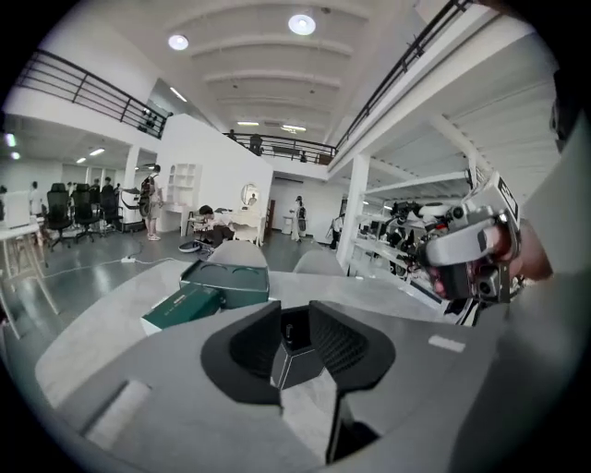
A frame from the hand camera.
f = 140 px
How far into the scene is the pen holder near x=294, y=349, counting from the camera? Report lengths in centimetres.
Estimated at 16 cm.
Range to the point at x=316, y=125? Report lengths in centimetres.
Maybe 629 cm.
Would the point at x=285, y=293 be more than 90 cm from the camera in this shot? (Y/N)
N
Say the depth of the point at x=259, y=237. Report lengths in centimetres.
It's roughly 332 cm from the lens.
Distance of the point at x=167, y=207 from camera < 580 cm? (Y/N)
Y
